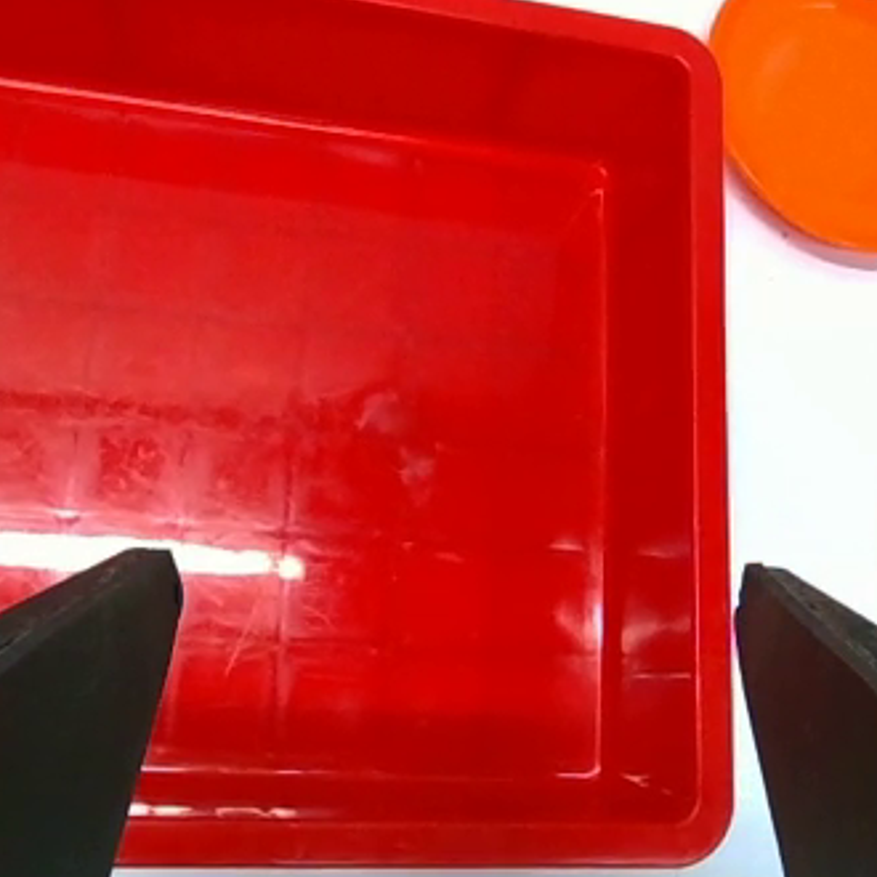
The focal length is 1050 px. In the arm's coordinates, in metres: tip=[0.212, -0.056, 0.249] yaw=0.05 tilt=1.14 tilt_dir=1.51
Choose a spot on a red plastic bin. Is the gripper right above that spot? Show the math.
Red plastic bin: pixel (70, 240)
Where the gripper would land: (320, 667)
Offset right in the picture: about -0.100 m
Offset up in the picture: about 0.153 m
Picture right, in the arm's axes = (cos(yaw), sin(yaw)) = (cos(0.05), sin(0.05)) = (0.999, 0.050)
Picture up, in the arm's axes = (-sin(yaw), cos(yaw)) = (-0.050, 0.999)
Move = offset right * picture right + offset up * picture up = -0.100 * (0.999, 0.050) + 0.153 * (-0.050, 0.999) = (-0.108, 0.148) m
Goal = tip + move = (0.212, -0.056) + (-0.108, 0.148) = (0.104, 0.092) m
Length of the move = sqrt((-0.108)^2 + 0.148^2) = 0.183 m
Lined up (within 0.02 m)? 0.183 >= 0.02, so no
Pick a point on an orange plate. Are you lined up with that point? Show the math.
Orange plate: pixel (867, 110)
Where the gripper would land: (320, 667)
Offset right in the picture: about 0.236 m
Offset up in the picture: about 0.258 m
Picture right, in the arm's axes = (cos(yaw), sin(yaw)) = (cos(0.05), sin(0.05)) = (0.999, 0.050)
Picture up, in the arm's axes = (-sin(yaw), cos(yaw)) = (-0.050, 0.999)
Move = offset right * picture right + offset up * picture up = 0.236 * (0.999, 0.050) + 0.258 * (-0.050, 0.999) = (0.223, 0.270) m
Goal = tip + move = (0.212, -0.056) + (0.223, 0.270) = (0.435, 0.214) m
Length of the move = sqrt(0.223^2 + 0.270^2) = 0.350 m
Lined up (within 0.02 m)? 0.350 >= 0.02, so no
